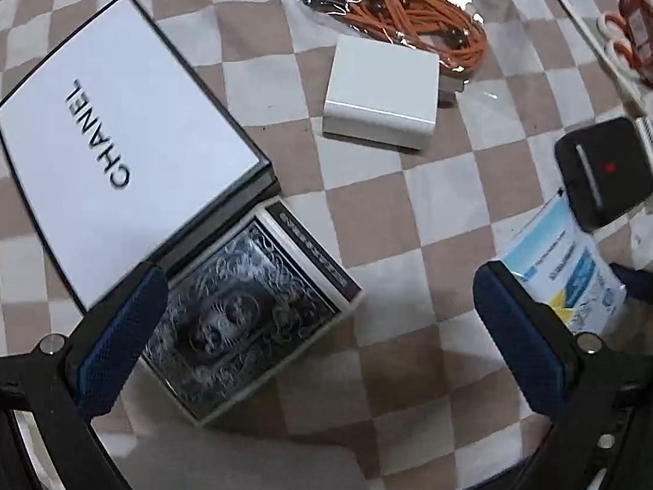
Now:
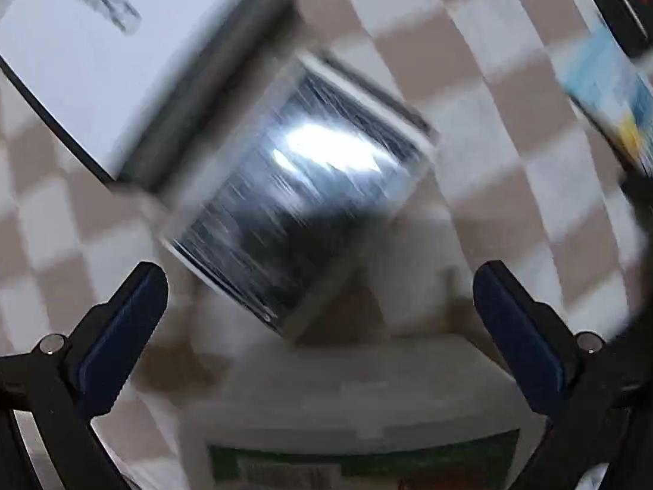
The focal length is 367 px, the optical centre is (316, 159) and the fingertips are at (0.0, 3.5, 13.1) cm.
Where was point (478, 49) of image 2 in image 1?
[423, 219]
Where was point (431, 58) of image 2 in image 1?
[376, 221]
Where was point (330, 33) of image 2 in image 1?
[289, 189]
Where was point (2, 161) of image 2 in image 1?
out of view
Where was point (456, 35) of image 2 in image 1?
[406, 202]
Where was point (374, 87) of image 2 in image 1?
[315, 246]
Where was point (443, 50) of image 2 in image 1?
[390, 215]
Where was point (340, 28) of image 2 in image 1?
[300, 184]
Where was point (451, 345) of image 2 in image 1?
[334, 456]
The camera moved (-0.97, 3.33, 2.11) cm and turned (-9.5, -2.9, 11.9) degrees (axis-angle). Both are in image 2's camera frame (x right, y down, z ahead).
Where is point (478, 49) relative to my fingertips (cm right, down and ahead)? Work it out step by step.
Same point in image 1: (423, 219)
Lens distortion: too large to triangulate
Depth by eye ≈ 13.6 cm
Right of the camera ≈ 6.7 cm
Down from the camera ≈ -4.6 cm
From the fingertips = (right, down, depth) - fingertips = (6.7, -4.6, 13.6) - (0.0, 3.5, 13.1) = (6.7, -8.1, 0.5) cm
Is that point where the fingertips would close? no
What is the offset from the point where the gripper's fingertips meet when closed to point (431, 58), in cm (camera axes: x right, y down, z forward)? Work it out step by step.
Same point in image 1: (376, 221)
Lens distortion: small
Without the rotation = (376, 221) rotated by (9.5, 2.9, -11.9) degrees = (400, 145)
Parallax in y = 145 - 58 = 87 px
Pixels from centre = 145 - 159 = -14 px
Depth = (focal length · move down - pixels from centre · move ahead) / parallax = (367 · 3.33 - (-14) · 2.11) / 87 = (1222.11 - (-29.54)) / 87 = 1251.65 / 87 = 14.4 cm
Right of the camera ≈ 4.8 cm
Down from the camera ≈ -4.2 cm
From the fingertips = (right, down, depth) - fingertips = (4.8, -4.2, 14.4) - (0.0, 3.5, 13.1) = (4.8, -7.7, 1.3) cm
Is that point where the fingertips would close? no
